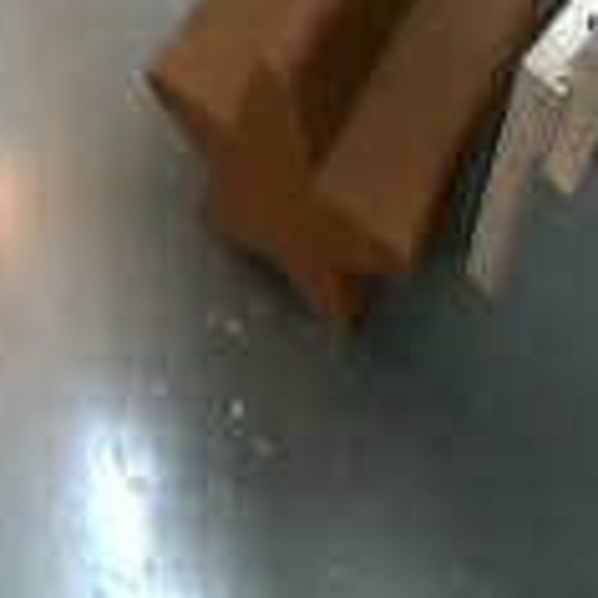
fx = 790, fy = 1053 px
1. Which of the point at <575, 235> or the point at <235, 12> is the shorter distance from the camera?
Should be the point at <235, 12>.
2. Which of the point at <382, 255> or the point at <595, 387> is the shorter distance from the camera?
Should be the point at <382, 255>.
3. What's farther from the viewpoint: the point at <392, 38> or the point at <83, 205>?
The farther one is the point at <83, 205>.
